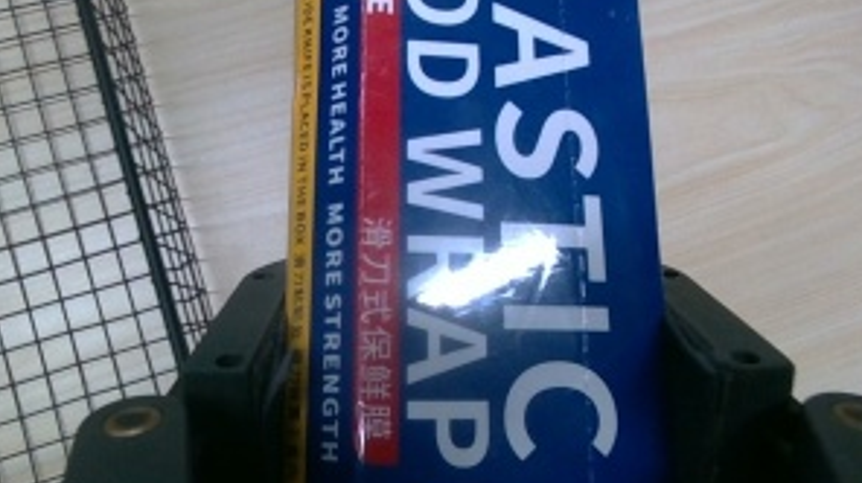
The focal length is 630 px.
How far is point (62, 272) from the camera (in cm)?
24.5
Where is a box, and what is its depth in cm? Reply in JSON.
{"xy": [479, 461], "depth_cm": 7.0}
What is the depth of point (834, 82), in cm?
29.0
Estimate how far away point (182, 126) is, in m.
0.253
